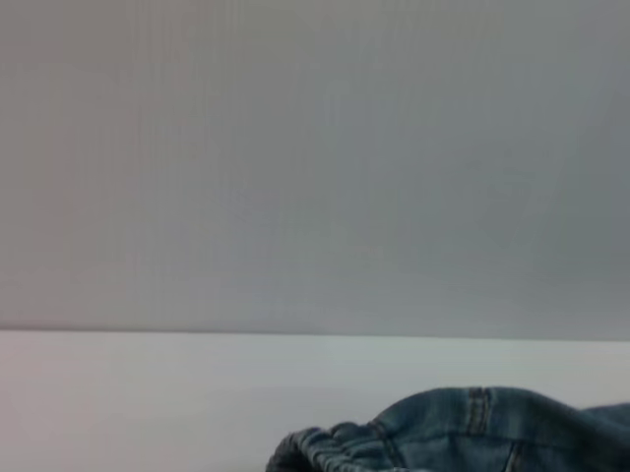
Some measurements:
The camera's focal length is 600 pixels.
Estimate depth: the spot at (192,196). I need it in centimeters. No need to be exact. 38
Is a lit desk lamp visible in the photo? No, there is none.
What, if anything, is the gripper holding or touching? No gripper is clearly visible, so nothing can be seen being held or touched by it.
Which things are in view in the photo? Blue denim item, white surface, plain grey wall
What's the distance from my viewpoint to the spot at (374,94)? I need it in centimeters. No need to be exact. 35
Estimate the distance from the camera to the spot at (369,205). I need it in centimeters. No need to be exact. 40
What's the depth to the plain grey wall @ (315,158)? I need it in centimeters. No need to be exact. 38
